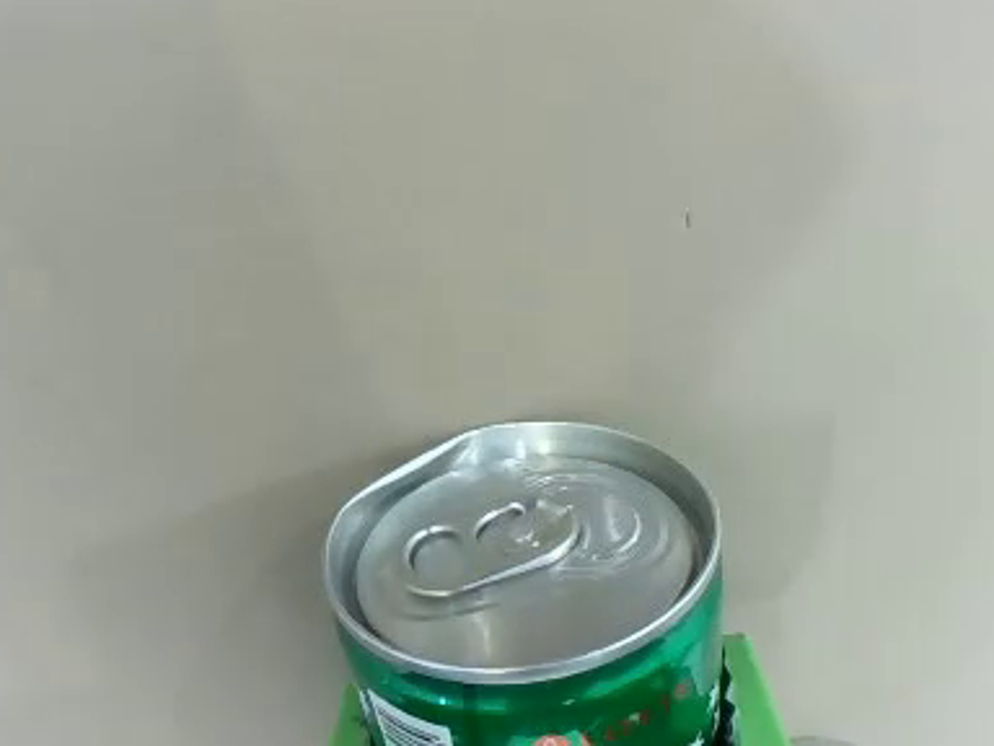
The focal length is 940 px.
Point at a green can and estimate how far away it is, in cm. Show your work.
Location: (524, 584)
Opposite edges: (368, 722), (715, 722)
Apparent size = 715 − 368 = 347 px
Actual size ≈ 4.8 cm
Depth = focal length × actual size / apparent size = 940 × 4.8 / 347 = 13.0 cm
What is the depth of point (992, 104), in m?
0.13
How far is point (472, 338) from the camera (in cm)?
13.3
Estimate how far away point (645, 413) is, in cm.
14.6
